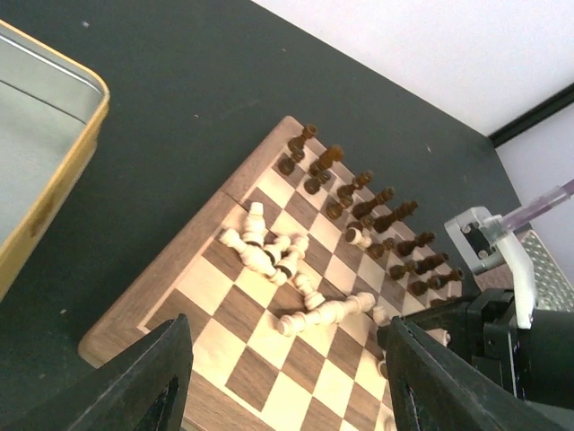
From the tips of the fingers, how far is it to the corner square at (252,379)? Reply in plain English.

The corner square at (252,379) is located 15 cm from the end effector's fingertips.

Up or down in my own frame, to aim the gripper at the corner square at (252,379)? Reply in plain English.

To aim directly at the corner square at (252,379), the end effector must shift, in its own frame, down.

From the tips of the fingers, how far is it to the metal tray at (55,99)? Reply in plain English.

The metal tray at (55,99) is located 25 cm from the end effector's fingertips.

